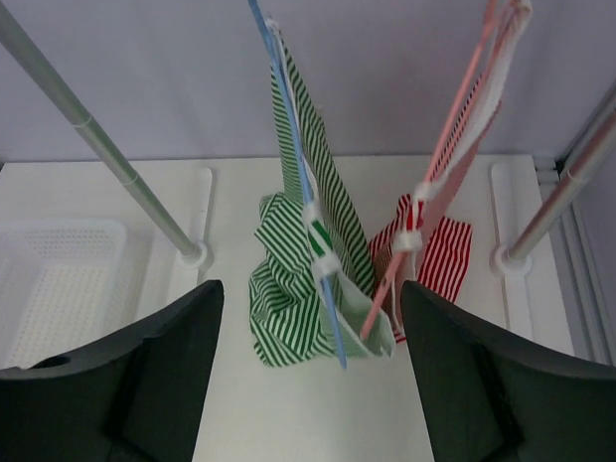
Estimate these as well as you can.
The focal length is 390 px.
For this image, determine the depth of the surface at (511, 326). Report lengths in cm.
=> Approximately 55 cm
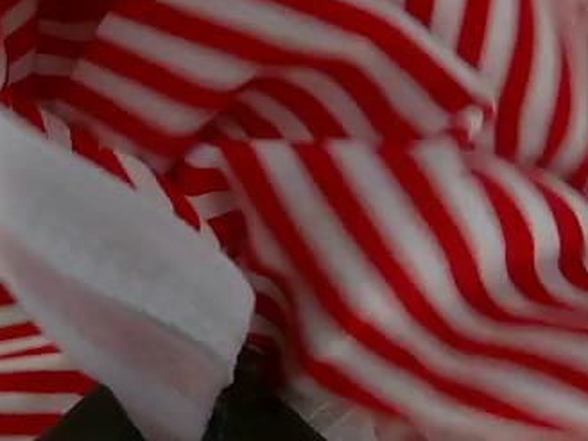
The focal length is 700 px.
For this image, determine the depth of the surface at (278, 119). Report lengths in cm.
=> Approximately 14 cm
